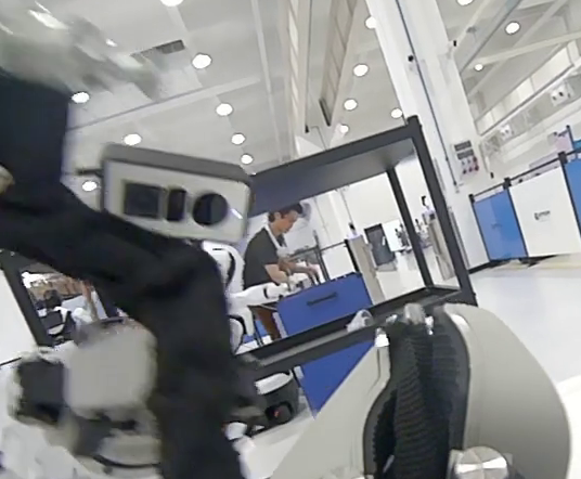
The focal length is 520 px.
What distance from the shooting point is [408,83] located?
473.8cm

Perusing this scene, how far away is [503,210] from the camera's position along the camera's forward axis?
222.58 inches

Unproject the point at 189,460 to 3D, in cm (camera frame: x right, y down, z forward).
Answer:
(-4.6, 9.3, 22.1)

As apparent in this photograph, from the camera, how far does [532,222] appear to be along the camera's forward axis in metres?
5.117

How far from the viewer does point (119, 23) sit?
6064 millimetres

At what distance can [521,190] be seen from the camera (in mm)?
5216

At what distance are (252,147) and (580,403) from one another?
282.01 inches

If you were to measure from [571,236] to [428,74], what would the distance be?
1.917 meters

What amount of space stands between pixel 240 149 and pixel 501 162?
338.1 cm

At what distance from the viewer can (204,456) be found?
221mm

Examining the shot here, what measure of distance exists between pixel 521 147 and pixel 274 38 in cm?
327.3

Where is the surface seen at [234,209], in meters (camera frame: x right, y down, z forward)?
(-0.028, -0.012, 0.274)

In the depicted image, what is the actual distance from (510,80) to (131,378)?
288.94 inches

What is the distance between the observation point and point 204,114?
7373 millimetres

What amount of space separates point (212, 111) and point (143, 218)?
7.350 metres

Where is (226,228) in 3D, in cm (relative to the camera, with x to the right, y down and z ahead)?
(-3.2, -0.3, 27.2)

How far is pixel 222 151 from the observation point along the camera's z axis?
7.452 metres

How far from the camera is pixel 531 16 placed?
652.9 centimetres
